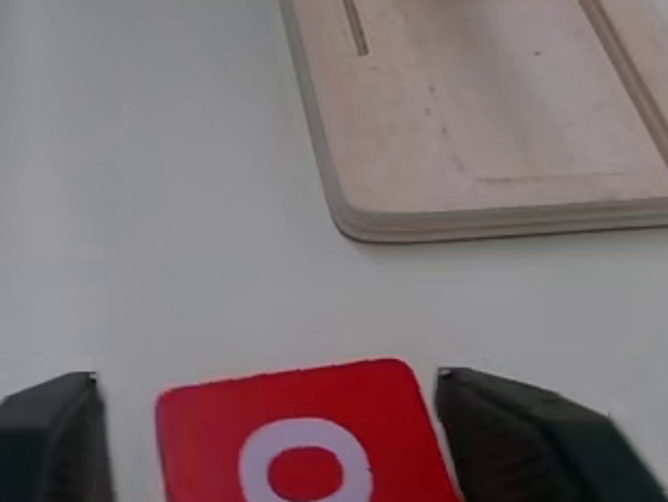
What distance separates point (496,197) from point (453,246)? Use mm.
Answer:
approximately 9 millimeters
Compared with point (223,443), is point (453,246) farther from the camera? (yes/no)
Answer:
yes
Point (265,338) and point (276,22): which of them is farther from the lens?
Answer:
point (276,22)
